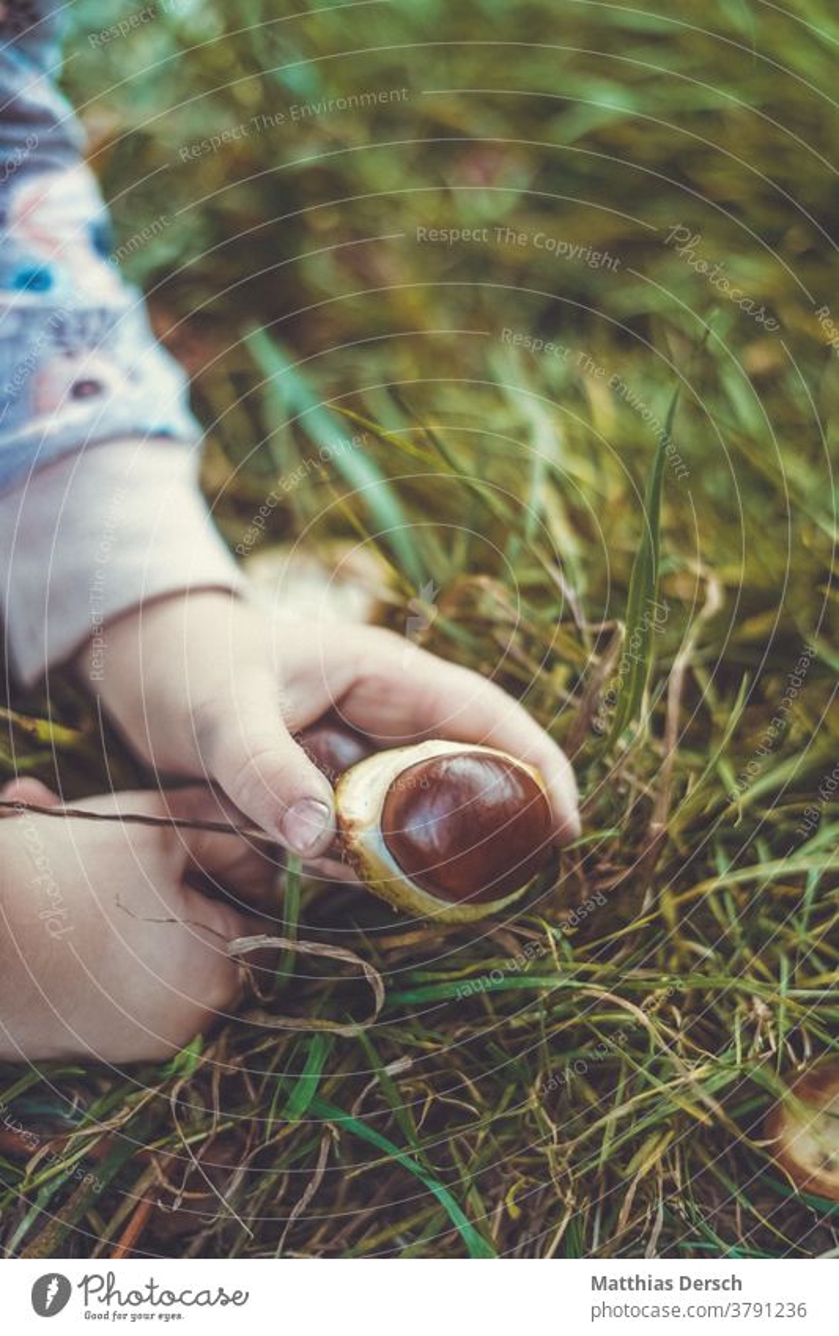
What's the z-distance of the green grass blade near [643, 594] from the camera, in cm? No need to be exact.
I'd estimate 38 centimeters.
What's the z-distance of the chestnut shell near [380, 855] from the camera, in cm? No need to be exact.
I'd estimate 35 centimeters.
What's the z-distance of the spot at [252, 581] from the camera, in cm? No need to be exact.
I'd estimate 39 centimeters.
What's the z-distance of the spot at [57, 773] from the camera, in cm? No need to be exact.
I'd estimate 38 centimeters.
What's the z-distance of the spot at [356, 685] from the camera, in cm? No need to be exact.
I'd estimate 36 centimeters.
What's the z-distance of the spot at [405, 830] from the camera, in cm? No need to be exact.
I'd estimate 34 centimeters.
